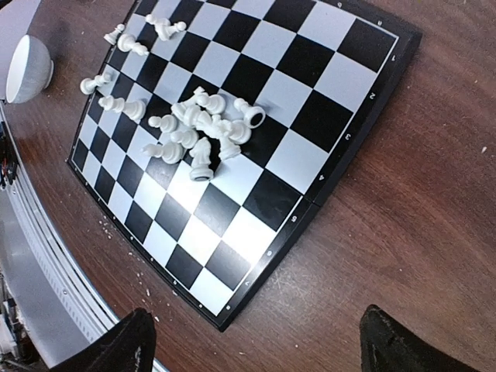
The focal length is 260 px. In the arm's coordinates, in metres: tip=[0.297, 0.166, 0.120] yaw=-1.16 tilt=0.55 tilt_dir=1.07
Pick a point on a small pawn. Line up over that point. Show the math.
Small pawn: pixel (111, 38)
Where the gripper would land: (305, 257)
Gap right in the image ~ -0.188 m
Gap up in the image ~ 0.217 m
Image right, in the arm's axes = (cos(yaw), sin(yaw)) = (cos(-1.16), sin(-1.16)) = (0.399, -0.917)
Image up, in the arm's axes = (-sin(yaw), cos(yaw)) = (0.917, 0.399)
Move = gap right * image right + gap up * image up = -0.188 * (0.399, -0.917) + 0.217 * (0.917, 0.399) = (0.124, 0.259) m
Goal = tip + move = (0.297, 0.166) + (0.124, 0.259) = (0.421, 0.425) m
Length of the move = sqrt(0.124**2 + 0.259**2) = 0.287 m
Already lined up (within 0.02 m)? 0.287 >= 0.02, so no
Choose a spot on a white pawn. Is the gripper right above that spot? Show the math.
White pawn: pixel (88, 84)
Where the gripper would land: (305, 257)
Gap right in the image ~ -0.220 m
Gap up in the image ~ 0.170 m
Image right, in the arm's axes = (cos(yaw), sin(yaw)) = (cos(-1.16), sin(-1.16)) = (0.399, -0.917)
Image up, in the arm's axes = (-sin(yaw), cos(yaw)) = (0.917, 0.399)
Move = gap right * image right + gap up * image up = -0.220 * (0.399, -0.917) + 0.170 * (0.917, 0.399) = (0.068, 0.270) m
Goal = tip + move = (0.297, 0.166) + (0.068, 0.270) = (0.365, 0.436) m
Length of the move = sqrt(0.068**2 + 0.270**2) = 0.278 m
Lined up (within 0.02 m)? 0.278 >= 0.02, so no
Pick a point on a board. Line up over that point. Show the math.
Board: pixel (321, 63)
Where the gripper would land: (305, 257)
Gap right in the image ~ 0.020 m
Gap up in the image ~ 0.135 m
Image right, in the arm's axes = (cos(yaw), sin(yaw)) = (cos(-1.16), sin(-1.16)) = (0.399, -0.917)
Image up, in the arm's axes = (-sin(yaw), cos(yaw)) = (0.917, 0.399)
Move = gap right * image right + gap up * image up = 0.020 * (0.399, -0.917) + 0.135 * (0.917, 0.399) = (0.132, 0.036) m
Goal = tip + move = (0.297, 0.166) + (0.132, 0.036) = (0.429, 0.202) m
Length of the move = sqrt(0.132**2 + 0.036**2) = 0.137 m
Already lined up (within 0.02 m)? 0.137 >= 0.02, so no
